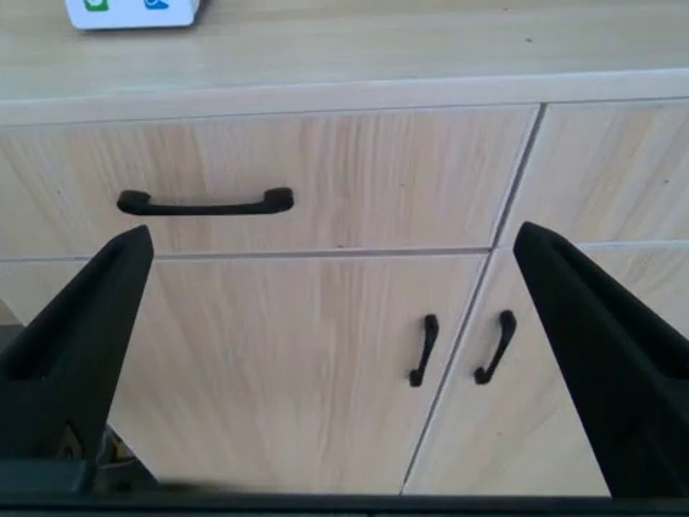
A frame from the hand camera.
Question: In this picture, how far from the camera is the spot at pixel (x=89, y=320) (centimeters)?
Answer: 8.3 cm.

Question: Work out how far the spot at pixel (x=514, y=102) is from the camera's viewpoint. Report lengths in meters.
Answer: 0.313 m.

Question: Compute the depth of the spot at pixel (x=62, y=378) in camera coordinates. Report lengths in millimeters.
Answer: 71 mm.

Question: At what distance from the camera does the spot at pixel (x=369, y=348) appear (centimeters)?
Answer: 53.1 cm.

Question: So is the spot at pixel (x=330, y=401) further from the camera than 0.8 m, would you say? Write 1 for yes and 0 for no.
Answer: 0

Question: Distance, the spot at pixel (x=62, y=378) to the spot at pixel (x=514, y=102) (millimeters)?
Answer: 312 mm.

